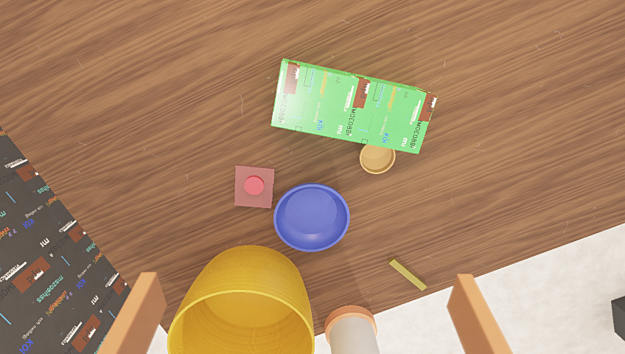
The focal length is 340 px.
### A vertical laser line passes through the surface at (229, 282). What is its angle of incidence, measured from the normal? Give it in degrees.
89°

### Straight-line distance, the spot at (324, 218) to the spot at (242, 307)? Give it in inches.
8.5 inches

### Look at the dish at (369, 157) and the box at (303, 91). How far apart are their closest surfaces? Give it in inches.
0.2 inches

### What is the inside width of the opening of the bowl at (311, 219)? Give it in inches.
4.0 inches

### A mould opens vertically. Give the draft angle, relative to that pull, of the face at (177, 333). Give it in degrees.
3°

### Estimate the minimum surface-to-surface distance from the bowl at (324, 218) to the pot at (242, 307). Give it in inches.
1.1 inches

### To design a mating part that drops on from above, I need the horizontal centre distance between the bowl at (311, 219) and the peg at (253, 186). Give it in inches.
3.7 inches

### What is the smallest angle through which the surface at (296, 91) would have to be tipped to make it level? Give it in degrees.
0°

